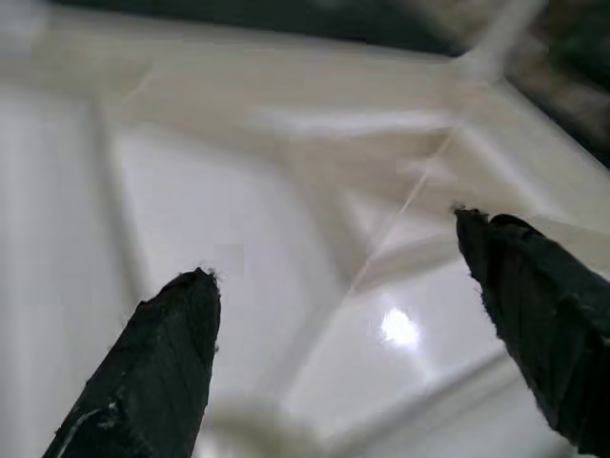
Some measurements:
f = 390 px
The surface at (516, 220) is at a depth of 107 millimeters.
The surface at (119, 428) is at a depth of 58 millimeters.
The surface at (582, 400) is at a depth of 62 millimeters.
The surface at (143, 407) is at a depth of 63 millimeters.
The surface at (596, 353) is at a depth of 59 millimeters.
